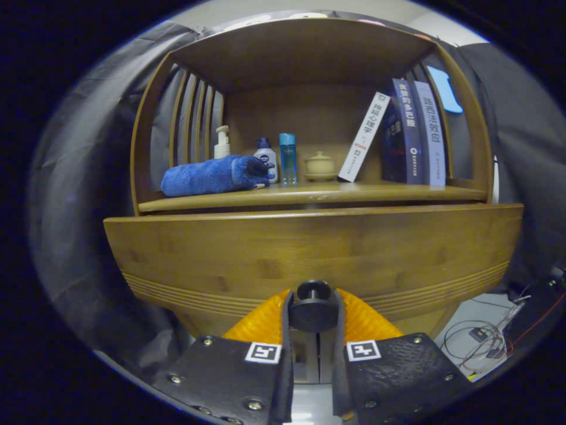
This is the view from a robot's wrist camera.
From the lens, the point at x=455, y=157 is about 19 inches away.
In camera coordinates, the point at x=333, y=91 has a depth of 19 inches.
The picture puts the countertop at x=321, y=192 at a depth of 8 inches.
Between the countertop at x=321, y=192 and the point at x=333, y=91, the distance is 20 inches.
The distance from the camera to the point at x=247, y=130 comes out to 21 inches.
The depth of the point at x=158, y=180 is 24 inches.
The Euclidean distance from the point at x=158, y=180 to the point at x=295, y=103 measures 22 inches.
